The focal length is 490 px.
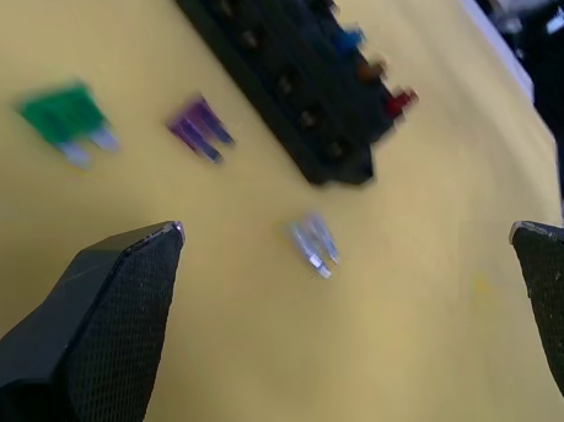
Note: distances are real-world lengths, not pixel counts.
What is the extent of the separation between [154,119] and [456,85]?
0.901 ft

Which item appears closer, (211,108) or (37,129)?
(37,129)

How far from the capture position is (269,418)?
0.117 meters

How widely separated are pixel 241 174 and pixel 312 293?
0.147 feet

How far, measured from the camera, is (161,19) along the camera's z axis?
17.1 centimetres

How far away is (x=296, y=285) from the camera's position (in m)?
0.149

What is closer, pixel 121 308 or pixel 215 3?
pixel 121 308

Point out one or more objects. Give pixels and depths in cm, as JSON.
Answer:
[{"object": "purple fuse", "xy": [200, 125], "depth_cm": 15.3}, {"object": "grey fuse", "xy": [316, 243], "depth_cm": 16.3}, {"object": "green fuse", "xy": [64, 118], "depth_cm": 11.9}]

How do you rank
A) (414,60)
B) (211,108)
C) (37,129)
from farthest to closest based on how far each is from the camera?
(414,60) > (211,108) > (37,129)

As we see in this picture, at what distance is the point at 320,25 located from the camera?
0.577ft

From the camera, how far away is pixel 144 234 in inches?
3.46

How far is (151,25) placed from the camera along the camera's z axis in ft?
0.545

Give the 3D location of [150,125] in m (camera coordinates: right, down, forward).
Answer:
(-0.038, -0.025, 0.142)

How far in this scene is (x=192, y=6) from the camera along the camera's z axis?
0.570ft

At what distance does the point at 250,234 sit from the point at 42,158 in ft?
0.197

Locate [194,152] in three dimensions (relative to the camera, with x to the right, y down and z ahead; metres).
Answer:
(-0.026, -0.018, 0.149)

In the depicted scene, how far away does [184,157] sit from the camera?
0.145 meters

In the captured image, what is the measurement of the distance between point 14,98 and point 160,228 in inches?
2.21
